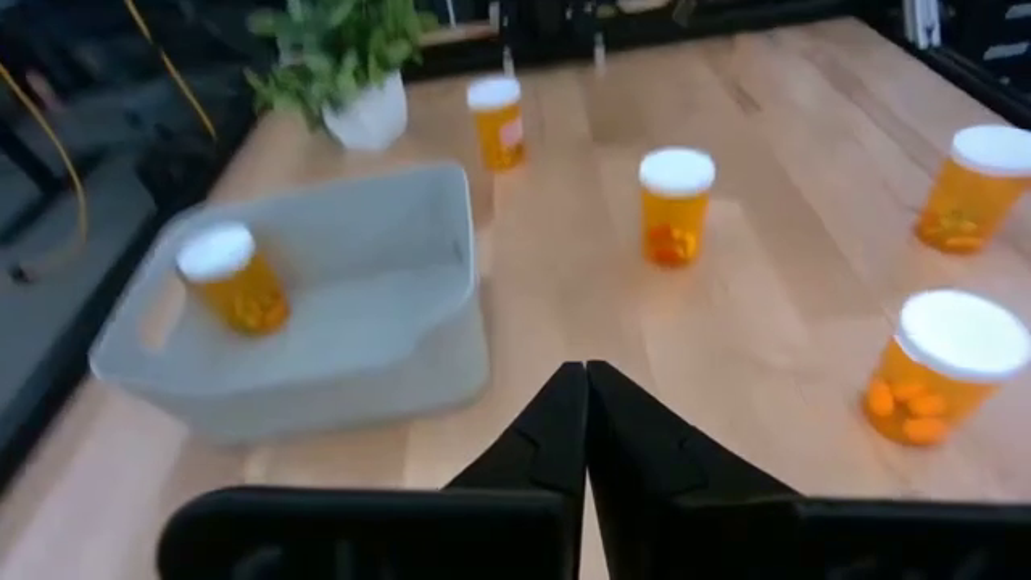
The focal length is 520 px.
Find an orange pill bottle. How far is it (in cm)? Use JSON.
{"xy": [957, 352], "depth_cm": 20.9}
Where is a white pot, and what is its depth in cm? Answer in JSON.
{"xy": [366, 126], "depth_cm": 48.3}
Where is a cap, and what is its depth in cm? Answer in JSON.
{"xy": [216, 252], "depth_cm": 32.5}
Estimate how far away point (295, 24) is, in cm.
41.9
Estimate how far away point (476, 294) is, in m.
0.262
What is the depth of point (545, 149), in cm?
48.1
